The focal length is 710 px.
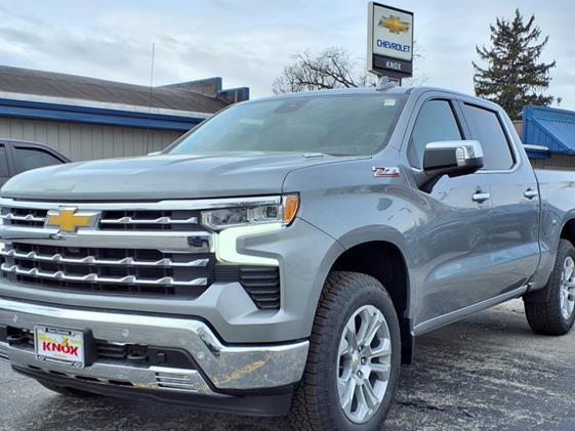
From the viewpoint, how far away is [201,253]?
299 cm

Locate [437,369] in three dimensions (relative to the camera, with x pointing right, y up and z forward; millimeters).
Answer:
(1070, -1099, 5059)

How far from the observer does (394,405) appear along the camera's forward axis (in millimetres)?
4199

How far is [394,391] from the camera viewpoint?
3687 mm

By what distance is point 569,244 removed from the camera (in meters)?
6.28

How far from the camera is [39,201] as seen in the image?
345 cm

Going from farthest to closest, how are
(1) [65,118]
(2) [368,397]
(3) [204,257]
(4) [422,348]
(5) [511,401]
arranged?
(1) [65,118] → (4) [422,348] → (5) [511,401] → (2) [368,397] → (3) [204,257]

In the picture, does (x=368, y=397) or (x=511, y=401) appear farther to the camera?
(x=511, y=401)

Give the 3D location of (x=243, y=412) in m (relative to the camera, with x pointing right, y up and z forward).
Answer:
(-0.19, -0.85, 3.07)

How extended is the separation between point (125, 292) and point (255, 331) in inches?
25.3

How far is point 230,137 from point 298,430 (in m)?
2.11

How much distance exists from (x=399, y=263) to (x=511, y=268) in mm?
1550

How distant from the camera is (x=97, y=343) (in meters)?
3.16

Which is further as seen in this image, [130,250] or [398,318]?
[398,318]

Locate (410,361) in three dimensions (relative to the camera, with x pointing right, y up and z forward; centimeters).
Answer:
(70, -83, 401)

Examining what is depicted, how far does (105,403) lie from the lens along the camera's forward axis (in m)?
4.37

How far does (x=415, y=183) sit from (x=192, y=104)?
24418 millimetres

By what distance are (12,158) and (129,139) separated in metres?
5.64

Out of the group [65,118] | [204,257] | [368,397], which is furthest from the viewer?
[65,118]

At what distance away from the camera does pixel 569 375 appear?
16.2 feet

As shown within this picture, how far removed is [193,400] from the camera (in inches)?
121

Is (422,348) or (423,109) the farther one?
(422,348)

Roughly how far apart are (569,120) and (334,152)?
25546mm
